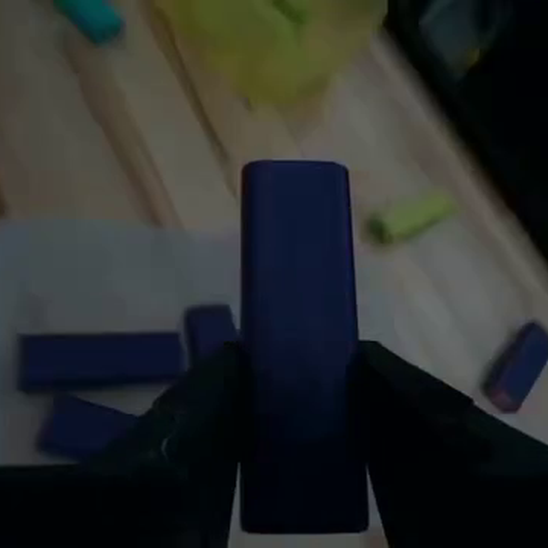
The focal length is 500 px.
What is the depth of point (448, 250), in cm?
37.6
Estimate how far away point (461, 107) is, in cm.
45.2
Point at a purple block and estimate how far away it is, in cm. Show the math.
Pixel: (293, 305)
Edge pixels: (242, 347), (356, 346)
Size in pixels = sqrt((356 - 242)**2 + (347 - 346)**2) = 114 px
True size ~ 2.3 cm
Distance from the camera = focal length * true size / size in pixels = 500 * 2.3 / 114 = 10.1 cm
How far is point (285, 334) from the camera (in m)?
0.100
